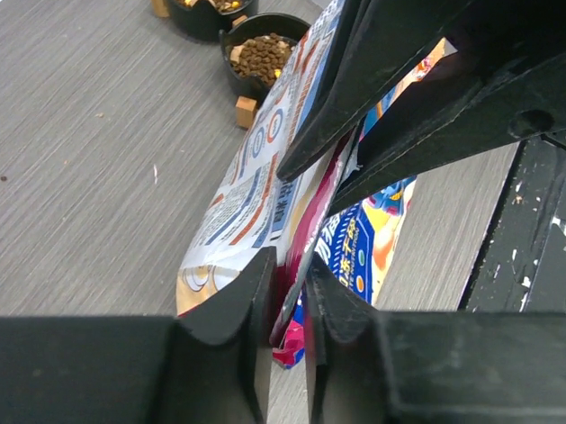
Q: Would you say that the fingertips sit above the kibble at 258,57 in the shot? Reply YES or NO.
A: NO
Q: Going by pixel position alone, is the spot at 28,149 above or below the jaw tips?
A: Above
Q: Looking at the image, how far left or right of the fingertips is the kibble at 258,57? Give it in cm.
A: Left 4.0 centimetres
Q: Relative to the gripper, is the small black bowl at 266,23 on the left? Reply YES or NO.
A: YES
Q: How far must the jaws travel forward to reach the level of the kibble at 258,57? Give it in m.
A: About 0.375 metres
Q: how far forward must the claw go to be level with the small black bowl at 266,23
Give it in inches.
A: About 16.9 inches
